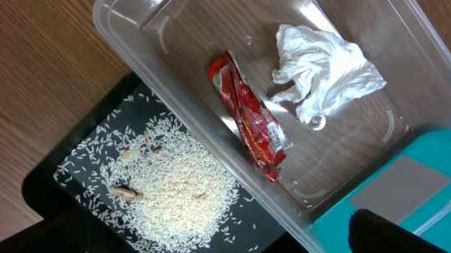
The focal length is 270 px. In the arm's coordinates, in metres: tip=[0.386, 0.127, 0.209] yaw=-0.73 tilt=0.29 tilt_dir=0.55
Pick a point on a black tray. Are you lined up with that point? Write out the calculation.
Black tray: pixel (50, 194)
Spot straight below the gripper: (207, 137)
Gap right in the image ~ -0.170 m
Gap up in the image ~ -0.081 m
Image right, in the arm's axes = (cos(yaw), sin(yaw)) = (cos(-0.73), sin(-0.73)) = (0.745, -0.667)
Image up, in the arm's axes = (-sin(yaw), cos(yaw)) = (0.667, 0.745)
Move = gap right * image right + gap up * image up = -0.170 * (0.745, -0.667) + (-0.081) * (0.667, 0.745) = (-0.181, 0.053) m
New position = tip + move = (0.386, 0.127) + (-0.181, 0.053) = (0.205, 0.180) m
Distance to move = sqrt((-0.181)**2 + 0.053**2) = 0.189 m
Lined up (within 0.02 m)? 0.189 >= 0.02, so no
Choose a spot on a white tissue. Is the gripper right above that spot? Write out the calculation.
White tissue: pixel (329, 69)
Spot straight below the gripper: (207, 137)
Gap right in the image ~ 0.111 m
Gap up in the image ~ 0.055 m
Image right, in the arm's axes = (cos(yaw), sin(yaw)) = (cos(-0.73), sin(-0.73)) = (0.745, -0.667)
Image up, in the arm's axes = (-sin(yaw), cos(yaw)) = (0.667, 0.745)
Move = gap right * image right + gap up * image up = 0.111 * (0.745, -0.667) + 0.055 * (0.667, 0.745) = (0.119, -0.033) m
New position = tip + move = (0.386, 0.127) + (0.119, -0.033) = (0.505, 0.094) m
Distance to move = sqrt(0.119**2 + (-0.033)**2) = 0.123 m
Lined up (within 0.02 m)? 0.123 >= 0.02, so no
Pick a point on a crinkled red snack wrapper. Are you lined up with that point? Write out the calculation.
Crinkled red snack wrapper: pixel (264, 138)
Spot straight below the gripper: (207, 137)
Gap right in the image ~ 0.062 m
Gap up in the image ~ -0.017 m
Image right, in the arm's axes = (cos(yaw), sin(yaw)) = (cos(-0.73), sin(-0.73)) = (0.745, -0.667)
Image up, in the arm's axes = (-sin(yaw), cos(yaw)) = (0.667, 0.745)
Move = gap right * image right + gap up * image up = 0.062 * (0.745, -0.667) + (-0.017) * (0.667, 0.745) = (0.035, -0.054) m
New position = tip + move = (0.386, 0.127) + (0.035, -0.054) = (0.421, 0.073) m
Distance to move = sqrt(0.035**2 + (-0.054)**2) = 0.064 m
Lined up (within 0.02 m)? 0.064 >= 0.02, so no
